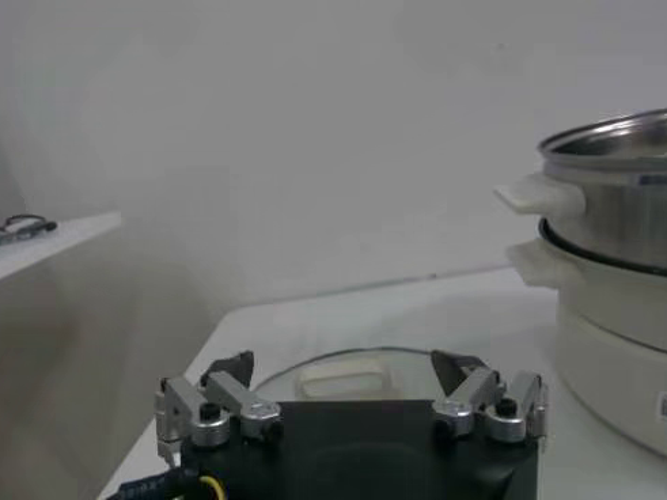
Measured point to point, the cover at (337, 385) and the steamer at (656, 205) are 27.0 centimetres apart.
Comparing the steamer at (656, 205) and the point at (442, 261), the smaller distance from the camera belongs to the steamer at (656, 205).
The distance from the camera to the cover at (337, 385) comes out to 39.6 centimetres.
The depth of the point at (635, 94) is 62.4 centimetres.
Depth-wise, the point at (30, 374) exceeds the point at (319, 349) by 27.5 centimetres.
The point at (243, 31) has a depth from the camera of 64.2 centimetres.
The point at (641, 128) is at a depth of 44.1 centimetres.
